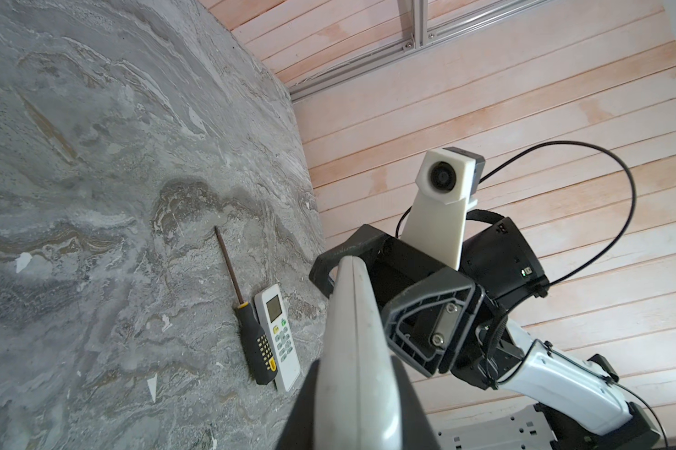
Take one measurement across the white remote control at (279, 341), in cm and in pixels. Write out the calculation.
Actual size ≈ 13.3 cm
Edge pixels: (266, 289), (291, 386)
Apparent size = √((291 - 266)² + (386 - 289)²) = 100 px
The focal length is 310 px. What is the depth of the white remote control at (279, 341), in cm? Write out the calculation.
Depth = focal length × actual size / apparent size = 310 × 13.3 / 100 = 41.2 cm
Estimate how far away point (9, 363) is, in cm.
17.9
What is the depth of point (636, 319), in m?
0.712
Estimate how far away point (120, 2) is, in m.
0.338
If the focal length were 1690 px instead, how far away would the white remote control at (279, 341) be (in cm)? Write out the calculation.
Depth = focal length × actual size / apparent size = 1690 × 13.3 / 100 = 224.8 cm
